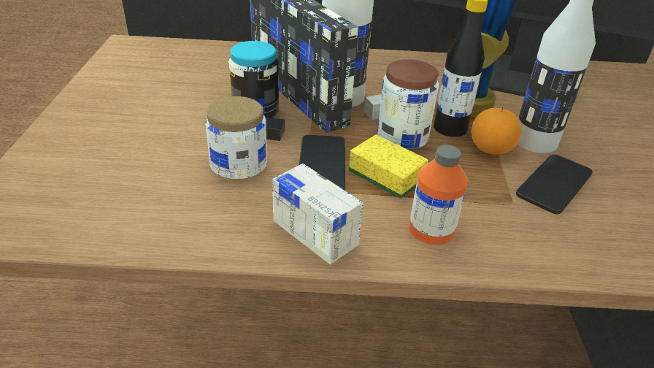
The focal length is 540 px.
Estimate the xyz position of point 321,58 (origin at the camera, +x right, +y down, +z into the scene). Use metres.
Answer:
(-0.009, -0.202, 0.864)

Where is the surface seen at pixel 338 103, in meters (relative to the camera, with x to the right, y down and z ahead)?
(0.019, -0.135, 0.905)

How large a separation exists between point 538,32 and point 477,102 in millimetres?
242

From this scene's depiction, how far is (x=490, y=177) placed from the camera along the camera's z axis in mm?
847

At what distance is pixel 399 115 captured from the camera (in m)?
0.854

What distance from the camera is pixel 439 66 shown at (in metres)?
1.160

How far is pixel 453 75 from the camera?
0.873m

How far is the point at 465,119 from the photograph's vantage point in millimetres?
919

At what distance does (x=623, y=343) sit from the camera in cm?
134.9

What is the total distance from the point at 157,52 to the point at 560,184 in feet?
2.763

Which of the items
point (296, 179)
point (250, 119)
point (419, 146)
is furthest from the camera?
point (419, 146)

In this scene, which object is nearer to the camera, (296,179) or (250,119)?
(296,179)

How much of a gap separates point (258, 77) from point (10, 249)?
0.440 metres

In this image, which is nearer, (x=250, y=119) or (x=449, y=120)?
(x=250, y=119)

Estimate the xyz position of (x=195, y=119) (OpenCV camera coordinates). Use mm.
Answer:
(-230, -113, 946)

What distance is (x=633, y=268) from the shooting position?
70.1 cm

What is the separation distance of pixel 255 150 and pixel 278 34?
285 mm

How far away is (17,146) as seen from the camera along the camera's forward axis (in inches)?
33.76

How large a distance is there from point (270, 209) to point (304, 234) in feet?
0.288

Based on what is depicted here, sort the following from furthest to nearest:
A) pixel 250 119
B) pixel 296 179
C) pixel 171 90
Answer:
1. pixel 171 90
2. pixel 250 119
3. pixel 296 179

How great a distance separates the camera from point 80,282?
1.652 m

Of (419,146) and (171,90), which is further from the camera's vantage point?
(171,90)

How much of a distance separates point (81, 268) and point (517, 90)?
841 mm
